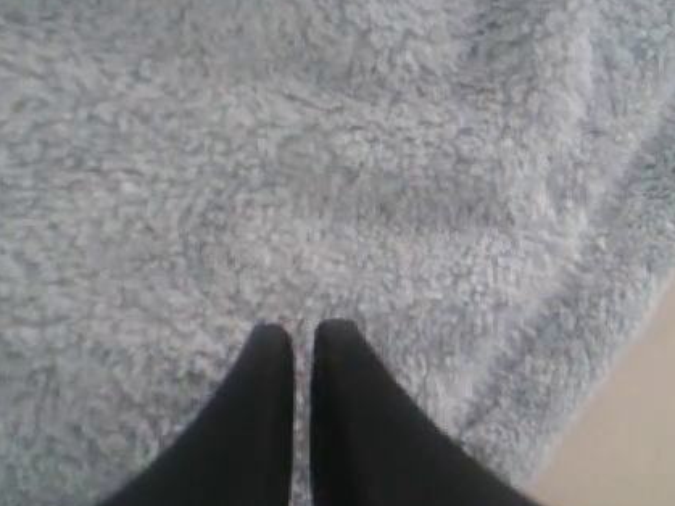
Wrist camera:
larger camera distance pixel (216,443) or pixel (58,313) = pixel (58,313)
distance camera to pixel (432,137) (centimeters) = 14.8
pixel (522,395) depth value (centimeters) = 16.5
more remote of pixel (273,447) and pixel (302,298) = pixel (302,298)
distance camera to pixel (406,377) (centimeters) = 15.5
distance pixel (216,443) to pixel (58,313) (centimeters) = 6.1
